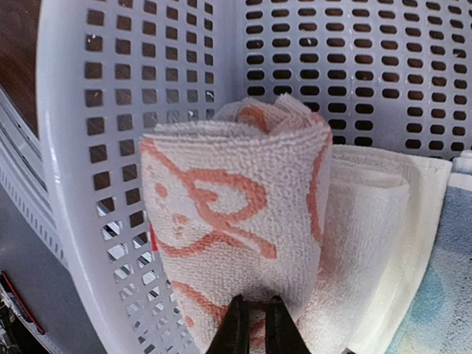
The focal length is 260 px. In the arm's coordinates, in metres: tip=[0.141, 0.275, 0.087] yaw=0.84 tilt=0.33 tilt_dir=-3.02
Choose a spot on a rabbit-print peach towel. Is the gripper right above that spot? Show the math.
Rabbit-print peach towel: at (236, 202)
Where the gripper would land: (257, 306)
Error right in the image ≈ -0.004 m
Error up in the image ≈ 0.046 m
Image right, in the arm's axes = (cos(yaw), sin(yaw)) = (cos(0.84), sin(0.84)) = (0.667, 0.745)
Image up, in the arm's axes = (-sin(yaw), cos(yaw)) = (-0.745, 0.667)
Move = error right * image right + error up * image up = -0.004 * (0.667, 0.745) + 0.046 * (-0.745, 0.667) = (-0.037, 0.028) m
Target = tip + move = (0.141, 0.275) + (-0.037, 0.028) = (0.104, 0.303) m
Distance to move = sqrt((-0.037)^2 + 0.028^2) = 0.046 m
Lined up (within 0.02 m)? 0.046 >= 0.02, so no
